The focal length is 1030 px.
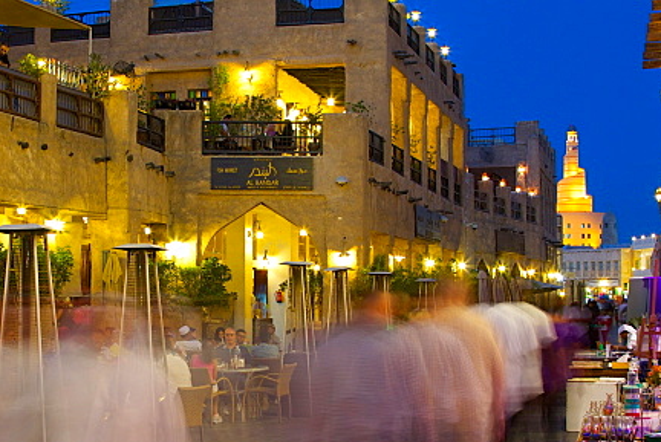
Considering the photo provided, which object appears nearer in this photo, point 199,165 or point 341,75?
point 199,165

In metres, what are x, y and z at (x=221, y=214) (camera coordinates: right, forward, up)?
(-2.62, 24.37, 0.14)

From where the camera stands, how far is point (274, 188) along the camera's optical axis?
82.2ft

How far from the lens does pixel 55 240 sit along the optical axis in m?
20.1

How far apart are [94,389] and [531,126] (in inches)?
2032

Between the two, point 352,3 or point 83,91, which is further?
point 352,3

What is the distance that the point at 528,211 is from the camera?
54595mm

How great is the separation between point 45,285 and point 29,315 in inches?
203

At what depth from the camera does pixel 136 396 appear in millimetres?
4648

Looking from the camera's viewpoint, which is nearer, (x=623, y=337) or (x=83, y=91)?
(x=83, y=91)

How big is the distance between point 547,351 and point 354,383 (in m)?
11.4

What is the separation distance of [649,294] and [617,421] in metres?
25.8

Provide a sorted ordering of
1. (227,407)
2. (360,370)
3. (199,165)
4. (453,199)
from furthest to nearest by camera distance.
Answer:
(453,199) → (199,165) → (227,407) → (360,370)

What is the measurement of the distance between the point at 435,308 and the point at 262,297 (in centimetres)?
2068

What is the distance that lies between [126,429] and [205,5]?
27.9 m

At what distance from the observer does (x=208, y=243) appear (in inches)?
972

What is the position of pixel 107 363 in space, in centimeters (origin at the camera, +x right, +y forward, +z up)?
(-114, 515, -73)

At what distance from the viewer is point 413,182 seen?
3291 centimetres

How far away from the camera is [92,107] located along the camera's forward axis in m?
20.7

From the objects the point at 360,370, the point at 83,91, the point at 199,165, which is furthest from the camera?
the point at 199,165

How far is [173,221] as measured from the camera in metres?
24.2

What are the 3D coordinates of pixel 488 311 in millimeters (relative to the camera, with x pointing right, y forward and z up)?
(1670, 11152, -972)

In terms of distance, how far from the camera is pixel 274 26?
29787mm
